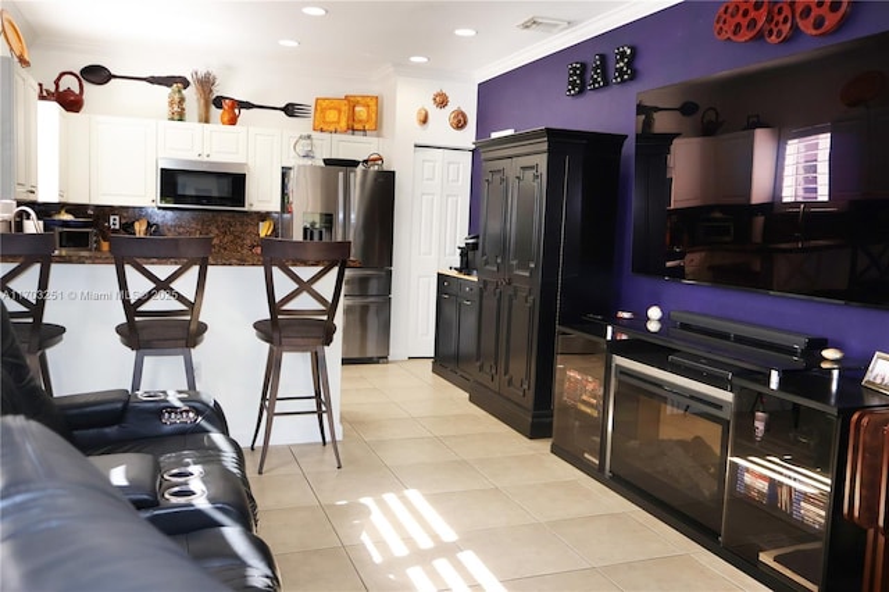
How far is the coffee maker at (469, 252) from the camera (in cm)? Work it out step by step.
Opposite edges: (469, 234), (468, 274)
Actual size ~ 33.5 cm
Apparent size = sqrt((469 - 468)**2 + (274 - 234)**2) = 40 px
Focal length ~ 720 px
Distance = focal length * actual size / apparent size = 720 * 33.5 / 40 = 603.0 cm
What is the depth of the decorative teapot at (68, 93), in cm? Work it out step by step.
Opposite edges: (69, 71), (69, 112)
Actual size ~ 35.1 cm
Apparent size = 112 - 71 = 41 px
Distance = focal length * actual size / apparent size = 720 * 35.1 / 41 = 616.4 cm
